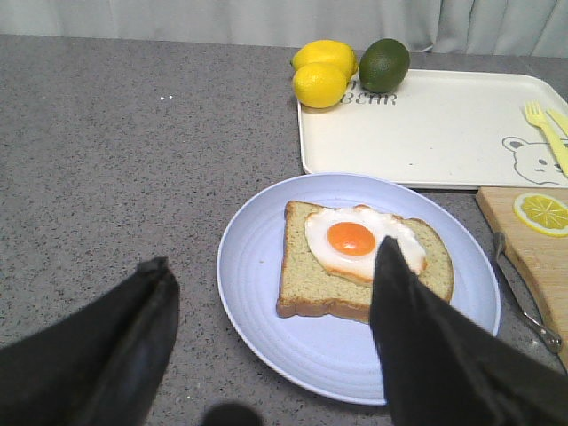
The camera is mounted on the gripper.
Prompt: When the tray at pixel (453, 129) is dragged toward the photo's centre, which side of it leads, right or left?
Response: left

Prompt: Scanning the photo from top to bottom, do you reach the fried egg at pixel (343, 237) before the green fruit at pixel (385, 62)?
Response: no

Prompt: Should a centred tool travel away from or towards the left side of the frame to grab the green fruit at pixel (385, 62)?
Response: away from

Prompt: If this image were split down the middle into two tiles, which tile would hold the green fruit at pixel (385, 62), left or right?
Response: right

